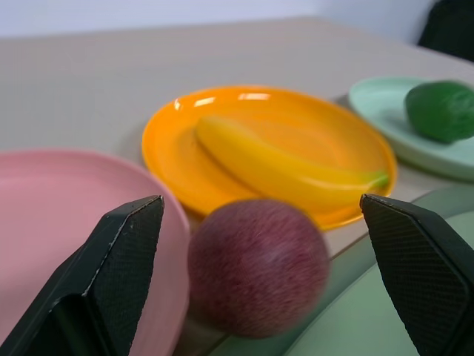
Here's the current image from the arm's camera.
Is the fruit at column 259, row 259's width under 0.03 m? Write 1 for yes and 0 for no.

0

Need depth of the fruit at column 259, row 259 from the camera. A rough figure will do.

11 cm

